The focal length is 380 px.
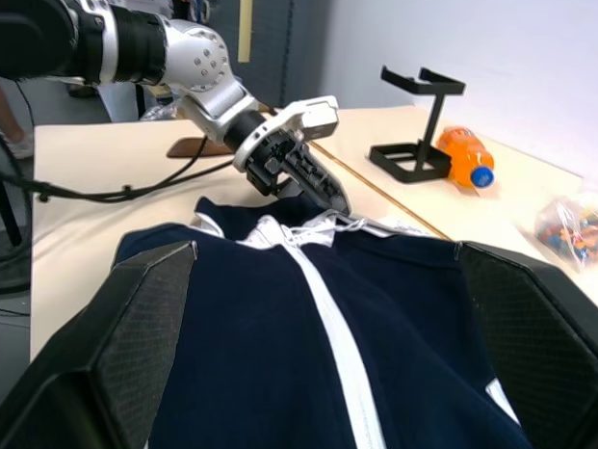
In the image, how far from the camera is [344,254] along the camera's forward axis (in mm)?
327

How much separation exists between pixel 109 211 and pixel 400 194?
0.350 meters

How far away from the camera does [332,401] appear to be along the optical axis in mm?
178

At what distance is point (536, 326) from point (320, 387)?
13.4 cm

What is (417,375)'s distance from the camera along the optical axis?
194 mm

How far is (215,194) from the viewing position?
16.67 inches

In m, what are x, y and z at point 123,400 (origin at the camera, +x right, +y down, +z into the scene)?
(-0.029, 0.029, 0.061)

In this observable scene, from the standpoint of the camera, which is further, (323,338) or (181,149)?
(181,149)

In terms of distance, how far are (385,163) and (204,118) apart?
289 millimetres

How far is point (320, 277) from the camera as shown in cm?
26.9

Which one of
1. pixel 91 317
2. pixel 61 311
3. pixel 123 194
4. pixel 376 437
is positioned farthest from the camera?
pixel 123 194

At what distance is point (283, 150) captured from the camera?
0.339 metres

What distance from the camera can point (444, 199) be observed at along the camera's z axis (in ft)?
1.702

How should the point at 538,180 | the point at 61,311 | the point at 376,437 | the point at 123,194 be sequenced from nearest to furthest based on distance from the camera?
1. the point at 376,437
2. the point at 61,311
3. the point at 123,194
4. the point at 538,180

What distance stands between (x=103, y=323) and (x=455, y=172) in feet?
1.839

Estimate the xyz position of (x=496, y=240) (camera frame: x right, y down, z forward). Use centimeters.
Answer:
(22.8, 1.8, 43.6)

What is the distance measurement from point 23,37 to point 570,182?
732mm

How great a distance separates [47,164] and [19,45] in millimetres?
258

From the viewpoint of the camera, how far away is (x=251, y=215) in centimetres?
37.4

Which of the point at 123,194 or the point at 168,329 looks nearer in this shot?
the point at 168,329

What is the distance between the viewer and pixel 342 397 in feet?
0.588

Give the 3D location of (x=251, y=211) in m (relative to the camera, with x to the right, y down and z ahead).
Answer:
(-0.047, -0.013, 0.380)
